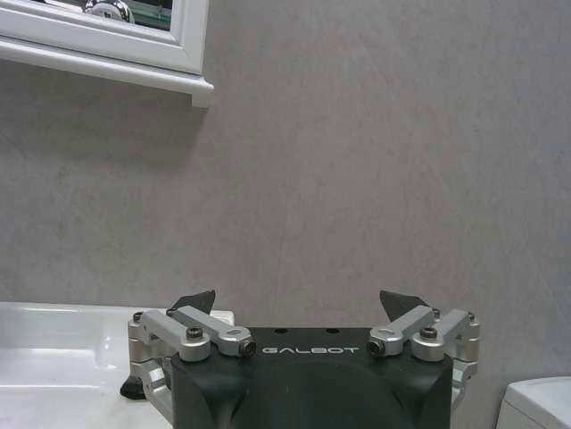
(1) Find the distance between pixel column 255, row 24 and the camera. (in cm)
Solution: roughly 61.8cm
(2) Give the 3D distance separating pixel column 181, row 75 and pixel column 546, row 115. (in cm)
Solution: roughly 81.4cm
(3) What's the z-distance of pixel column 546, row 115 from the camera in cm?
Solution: roughly 79.8cm
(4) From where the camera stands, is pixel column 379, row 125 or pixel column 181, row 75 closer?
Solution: pixel column 181, row 75
